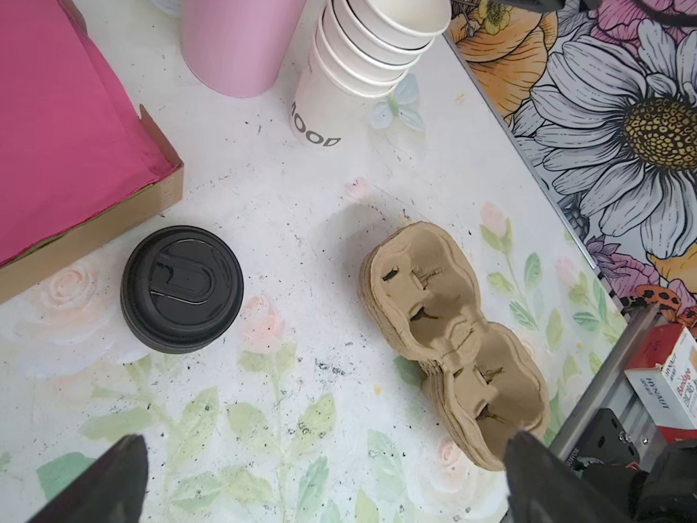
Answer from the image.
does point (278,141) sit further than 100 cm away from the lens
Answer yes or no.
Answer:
no
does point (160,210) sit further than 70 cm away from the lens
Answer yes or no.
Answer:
no
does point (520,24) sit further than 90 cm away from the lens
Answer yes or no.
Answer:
no
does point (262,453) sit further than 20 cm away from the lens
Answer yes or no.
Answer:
yes
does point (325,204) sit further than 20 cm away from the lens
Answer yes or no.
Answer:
yes
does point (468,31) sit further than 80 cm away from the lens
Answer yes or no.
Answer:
no
